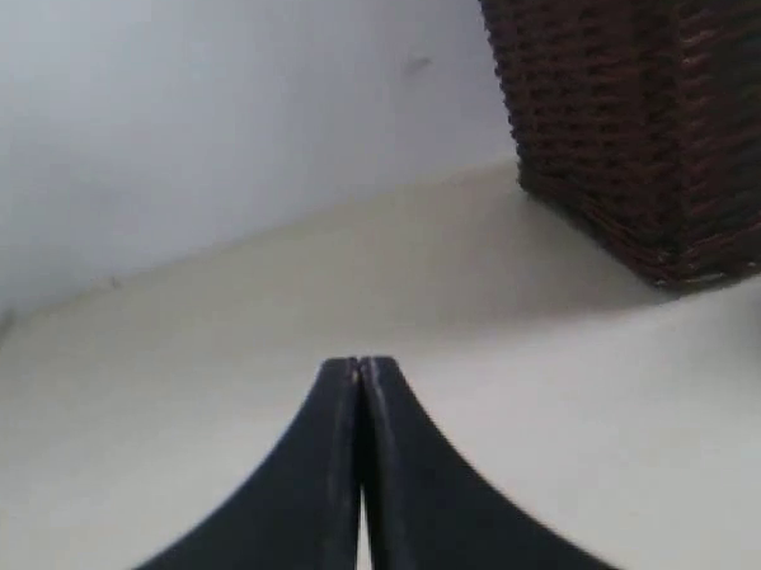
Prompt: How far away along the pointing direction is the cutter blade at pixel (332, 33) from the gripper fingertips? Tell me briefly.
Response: No cutter blade in view, so I can't say.

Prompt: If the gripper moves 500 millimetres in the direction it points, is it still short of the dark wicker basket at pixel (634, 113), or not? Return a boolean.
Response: false

